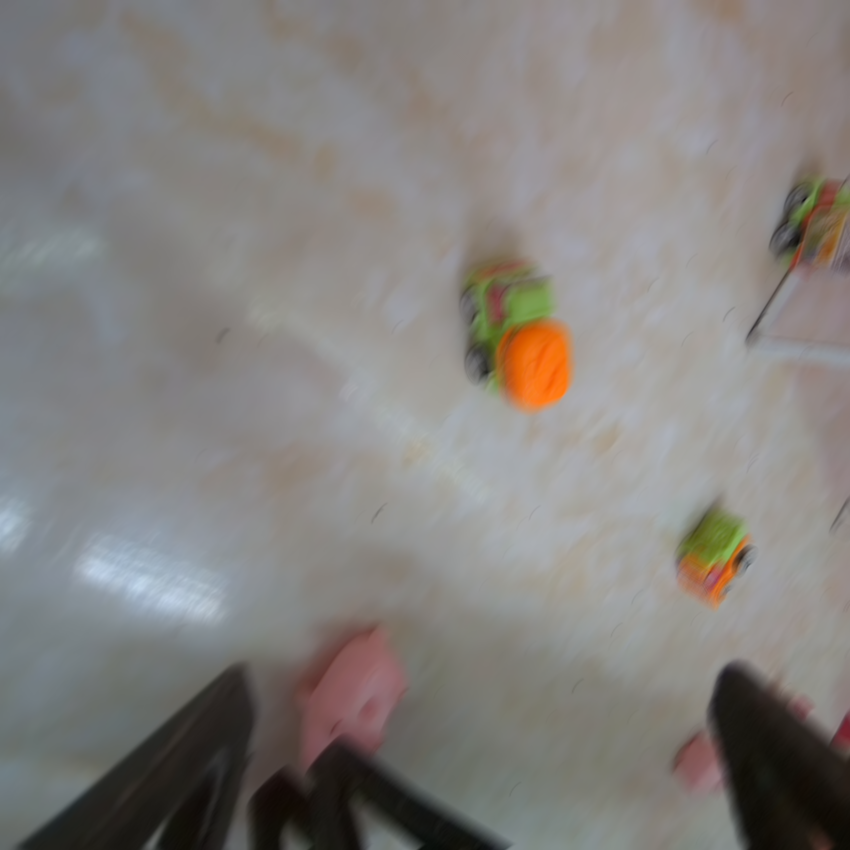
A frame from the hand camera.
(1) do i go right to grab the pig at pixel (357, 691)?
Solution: no
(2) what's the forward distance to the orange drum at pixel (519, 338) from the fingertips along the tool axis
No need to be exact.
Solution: 102 millimetres
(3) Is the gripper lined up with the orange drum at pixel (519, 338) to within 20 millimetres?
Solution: no
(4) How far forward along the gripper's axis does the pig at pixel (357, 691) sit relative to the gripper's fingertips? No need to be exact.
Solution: 57 millimetres
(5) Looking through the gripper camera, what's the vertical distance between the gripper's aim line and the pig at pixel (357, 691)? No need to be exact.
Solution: down by 82 millimetres
